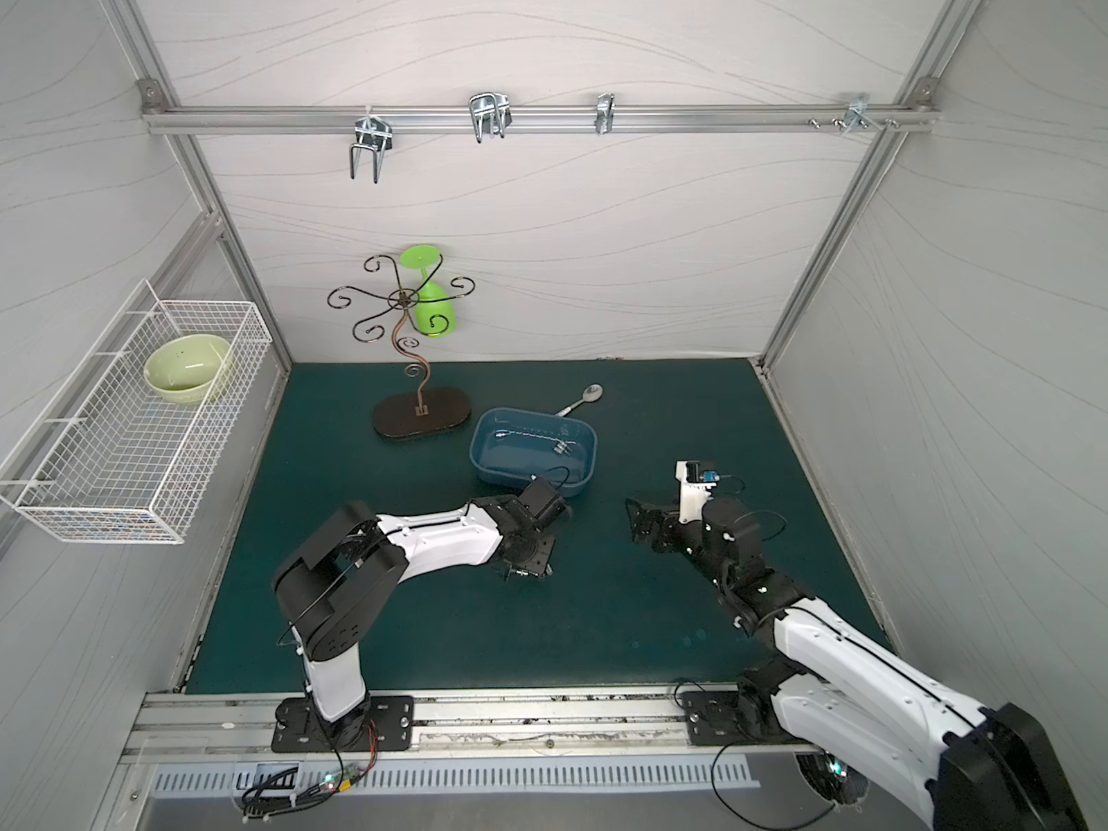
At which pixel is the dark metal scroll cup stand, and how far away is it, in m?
(402, 420), 1.093 m
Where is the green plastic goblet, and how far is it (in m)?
(434, 316), 0.846 m
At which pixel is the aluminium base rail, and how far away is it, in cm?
(451, 724), 76.1 cm
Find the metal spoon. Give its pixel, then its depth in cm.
(593, 392), 116.2 cm
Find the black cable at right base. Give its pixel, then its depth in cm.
(726, 746), 68.0 cm
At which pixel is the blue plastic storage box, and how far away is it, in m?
(505, 444), 1.105 m
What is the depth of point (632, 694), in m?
0.787
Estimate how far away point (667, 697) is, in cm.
78.8
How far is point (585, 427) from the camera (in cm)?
103.4
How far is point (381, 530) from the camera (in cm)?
51.1
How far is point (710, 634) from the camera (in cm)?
83.4
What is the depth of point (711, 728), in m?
0.744
